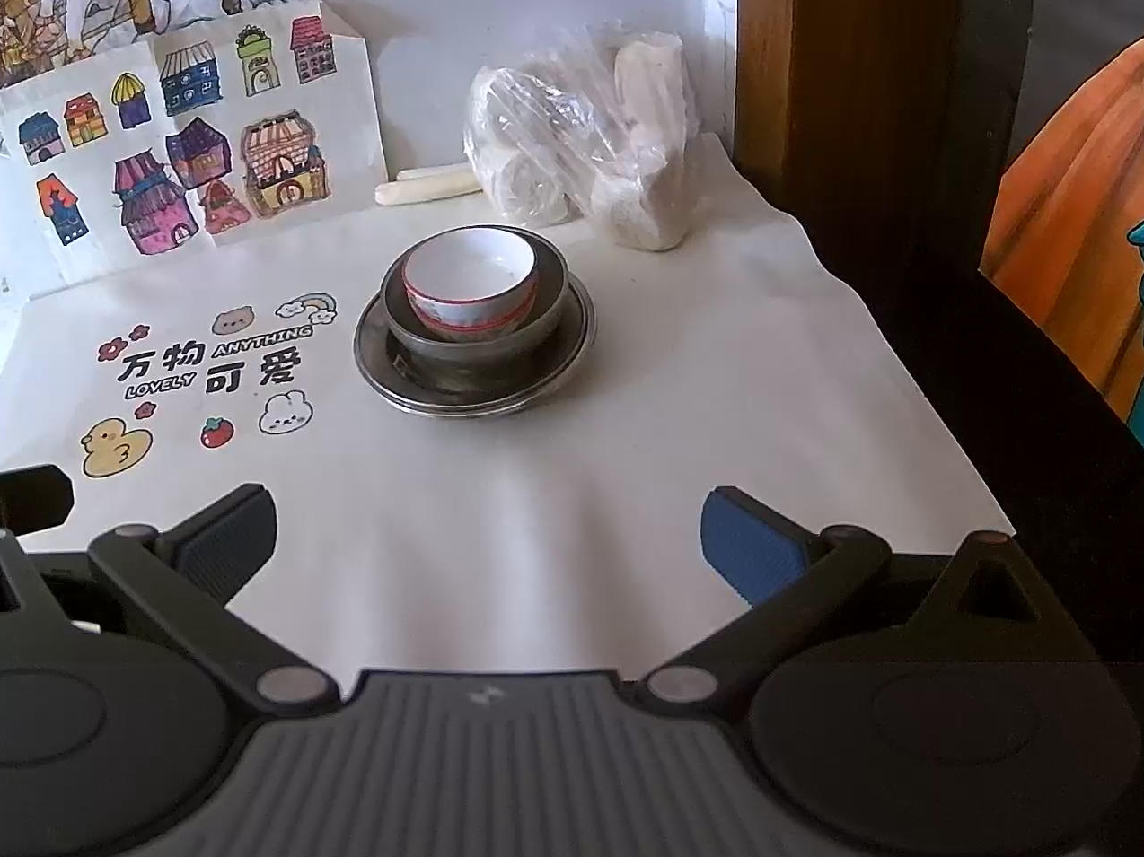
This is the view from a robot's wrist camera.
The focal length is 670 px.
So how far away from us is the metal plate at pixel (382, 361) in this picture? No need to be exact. 46 cm
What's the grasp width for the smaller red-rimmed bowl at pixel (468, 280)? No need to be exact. 9 cm
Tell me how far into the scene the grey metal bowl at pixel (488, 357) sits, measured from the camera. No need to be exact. 42 cm
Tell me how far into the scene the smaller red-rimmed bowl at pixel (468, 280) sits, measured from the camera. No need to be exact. 45 cm
